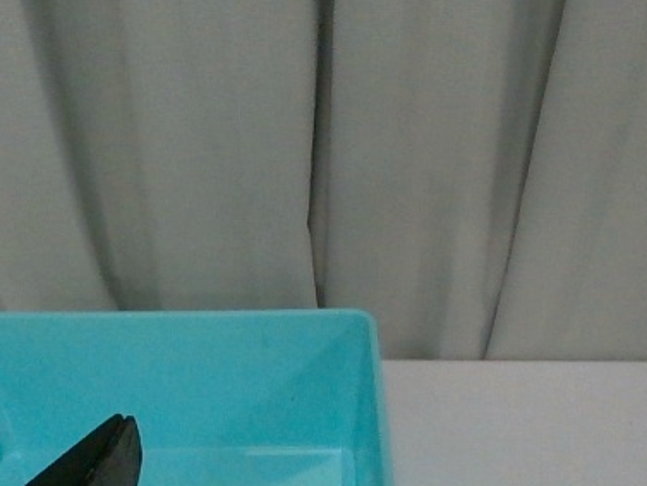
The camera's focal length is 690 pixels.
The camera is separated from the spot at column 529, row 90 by 40.8 cm.
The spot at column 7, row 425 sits 42.0 cm from the camera.
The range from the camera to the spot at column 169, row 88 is 39.6 cm.
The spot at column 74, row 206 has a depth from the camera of 43.6 cm.
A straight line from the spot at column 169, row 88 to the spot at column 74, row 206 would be 10.3 cm long.
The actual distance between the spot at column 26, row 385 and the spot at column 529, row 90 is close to 34.7 cm.
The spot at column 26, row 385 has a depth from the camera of 40.9 cm.
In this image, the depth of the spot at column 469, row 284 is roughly 47.6 cm.
